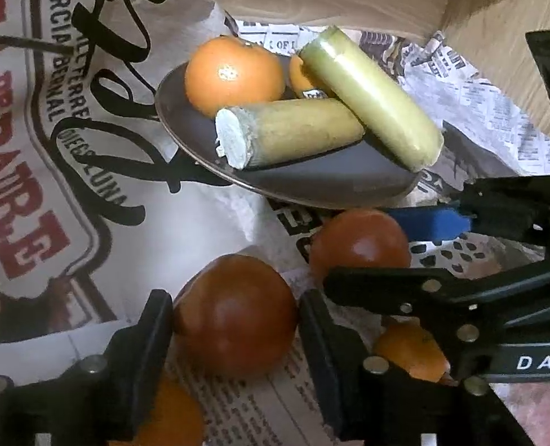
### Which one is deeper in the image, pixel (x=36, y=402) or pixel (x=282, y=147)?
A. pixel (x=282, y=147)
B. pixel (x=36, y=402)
A. pixel (x=282, y=147)

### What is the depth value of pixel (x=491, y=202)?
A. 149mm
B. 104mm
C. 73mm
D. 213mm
A. 149mm

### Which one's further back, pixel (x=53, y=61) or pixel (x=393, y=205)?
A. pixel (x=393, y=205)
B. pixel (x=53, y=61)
A. pixel (x=393, y=205)

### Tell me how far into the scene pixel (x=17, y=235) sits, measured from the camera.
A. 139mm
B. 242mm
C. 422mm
A. 139mm

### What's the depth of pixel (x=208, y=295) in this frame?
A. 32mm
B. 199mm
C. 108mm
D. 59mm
C. 108mm

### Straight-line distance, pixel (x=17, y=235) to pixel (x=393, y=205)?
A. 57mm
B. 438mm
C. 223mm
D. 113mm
C. 223mm

